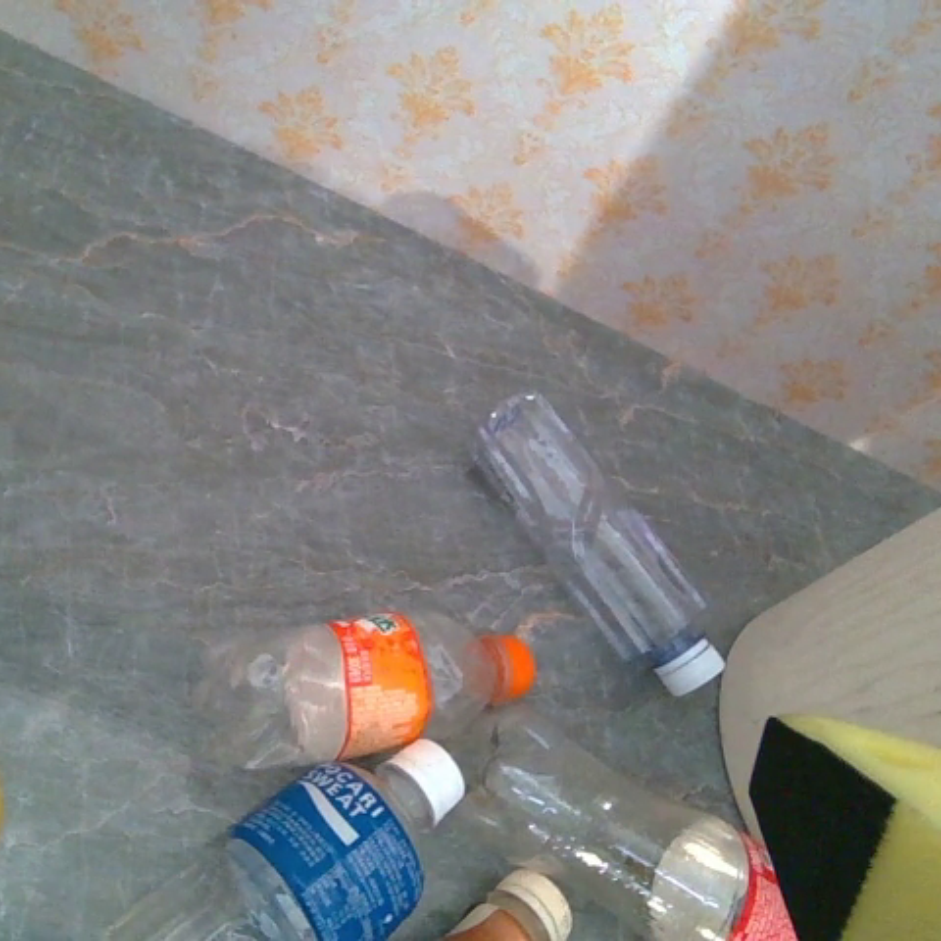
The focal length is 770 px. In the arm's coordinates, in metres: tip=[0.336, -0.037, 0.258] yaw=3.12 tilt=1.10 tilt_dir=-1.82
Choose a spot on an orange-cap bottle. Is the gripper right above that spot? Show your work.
Orange-cap bottle: at (363, 687)
Going straight down, the gripper lands at: (113, 915)
Offset right in the image ≈ 0.076 m
Offset up in the image ≈ 0.078 m
Image right, in the arm's axes = (cos(yaw), sin(yaw)) = (cos(3.12), sin(3.12)) = (-1.000, 0.022)
Image up, in the arm's axes = (-sin(yaw), cos(yaw)) = (-0.022, -1.000)
Move = offset right × image right + offset up × image up = 0.076 × (-1.000, 0.022) + 0.078 × (-0.022, -1.000) = (-0.078, -0.076) m
Target = tip + move = (0.336, -0.037) + (-0.078, -0.076) = (0.258, -0.113) m
Distance to move = √((-0.078)² + (-0.076)²) = 0.109 m
Lined up (within 0.02 m)? 0.109 ≥ 0.02, so no
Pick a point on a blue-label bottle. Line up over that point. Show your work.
Blue-label bottle: at (336, 853)
Going straight down, the gripper lands at: (113, 915)
Offset right in the image ≈ 0.064 m
Offset up in the image ≈ 0.015 m
Image right, in the arm's axes = (cos(yaw), sin(yaw)) = (cos(3.12), sin(3.12)) = (-1.000, 0.022)
Image up, in the arm's axes = (-sin(yaw), cos(yaw)) = (-0.022, -1.000)
Move = offset right × image right + offset up × image up = 0.064 × (-1.000, 0.022) + 0.015 × (-0.022, -1.000) = (-0.064, -0.014) m
Target = tip + move = (0.336, -0.037) + (-0.064, -0.014) = (0.272, -0.051) m
Distance to move = √((-0.064)² + (-0.014)²) = 0.066 m
Lined up already (within 0.02 m)? 0.066 ≥ 0.02, so no
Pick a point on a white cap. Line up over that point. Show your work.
White cap: at (691, 669)
Going straight down, the gripper lands at: (113, 915)
Offset right in the image ≈ 0.264 m
Offset up in the image ≈ 0.114 m
Image right, in the arm's axes = (cos(yaw), sin(yaw)) = (cos(3.12), sin(3.12)) = (-1.000, 0.022)
Image up, in the arm's axes = (-sin(yaw), cos(yaw)) = (-0.022, -1.000)
Move = offset right × image right + offset up × image up = 0.264 × (-1.000, 0.022) + 0.114 × (-0.022, -1.000) = (-0.267, -0.108) m
Target = tip + move = (0.336, -0.037) + (-0.267, -0.108) = (0.069, -0.145) m
Distance to move = √((-0.267)² + (-0.108)²) = 0.288 m
Lined up already (within 0.02 m)? 0.288 ≥ 0.02, so no
